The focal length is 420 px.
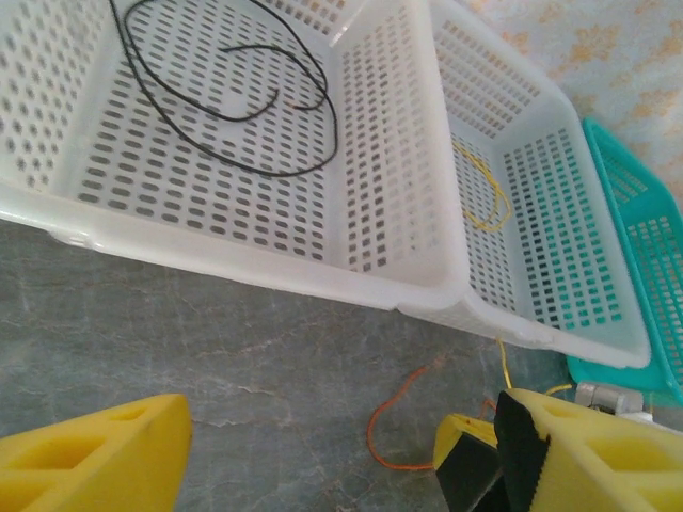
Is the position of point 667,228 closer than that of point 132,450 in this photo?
No

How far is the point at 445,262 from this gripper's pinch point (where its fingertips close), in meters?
0.180

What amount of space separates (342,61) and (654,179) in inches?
20.01

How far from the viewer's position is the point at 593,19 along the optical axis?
44.8cm

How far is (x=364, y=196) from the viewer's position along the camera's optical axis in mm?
340

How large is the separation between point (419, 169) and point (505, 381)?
241mm

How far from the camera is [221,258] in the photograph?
0.173 metres

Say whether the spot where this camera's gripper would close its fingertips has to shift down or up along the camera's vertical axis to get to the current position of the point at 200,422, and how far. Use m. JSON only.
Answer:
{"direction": "down", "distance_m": 0.063}

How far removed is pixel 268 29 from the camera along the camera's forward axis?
395 millimetres

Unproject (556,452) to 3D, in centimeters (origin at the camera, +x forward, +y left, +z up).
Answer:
(6.8, -3.6, -3.2)

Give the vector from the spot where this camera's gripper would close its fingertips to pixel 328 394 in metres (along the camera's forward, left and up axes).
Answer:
(0.205, 0.007, -0.063)

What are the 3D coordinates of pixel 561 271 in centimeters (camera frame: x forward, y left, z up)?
(45.8, -24.8, -1.6)

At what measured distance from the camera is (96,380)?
0.224m

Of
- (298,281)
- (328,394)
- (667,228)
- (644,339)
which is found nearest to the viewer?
(298,281)

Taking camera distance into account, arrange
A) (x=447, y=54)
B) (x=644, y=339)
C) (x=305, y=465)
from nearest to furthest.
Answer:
(x=305, y=465) → (x=644, y=339) → (x=447, y=54)

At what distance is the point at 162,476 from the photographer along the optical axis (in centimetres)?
8.1

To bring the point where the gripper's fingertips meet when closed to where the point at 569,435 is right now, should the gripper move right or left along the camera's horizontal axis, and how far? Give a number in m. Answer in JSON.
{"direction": "right", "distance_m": 0.037}

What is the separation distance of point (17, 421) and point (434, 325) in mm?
307

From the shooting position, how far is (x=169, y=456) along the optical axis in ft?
0.276

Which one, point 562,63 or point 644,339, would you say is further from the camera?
point 562,63

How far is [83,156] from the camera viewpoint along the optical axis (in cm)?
25.4

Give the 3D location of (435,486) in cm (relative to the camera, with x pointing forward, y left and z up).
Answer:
(32.1, -7.7, -17.7)

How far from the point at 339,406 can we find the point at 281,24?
35.4 centimetres

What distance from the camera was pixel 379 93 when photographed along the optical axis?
363 millimetres

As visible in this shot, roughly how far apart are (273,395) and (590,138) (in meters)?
0.471

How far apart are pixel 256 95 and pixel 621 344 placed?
0.397 metres

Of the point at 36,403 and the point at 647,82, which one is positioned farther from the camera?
the point at 647,82
